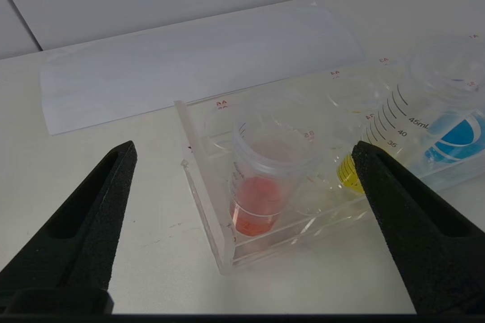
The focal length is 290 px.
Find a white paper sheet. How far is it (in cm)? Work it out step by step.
Location: (235, 50)
Opposite edges: (42, 95), (339, 23)
Size in pixels = √((339 − 42)² + (95 − 23)²) = 306 px
Real size ≈ 30.4 cm
Distance = focal length × real size / size in pixels = 290 × 30.4 / 306 = 28.8 cm
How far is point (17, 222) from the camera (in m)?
0.20
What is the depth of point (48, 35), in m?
0.28
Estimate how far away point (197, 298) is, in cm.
17.6
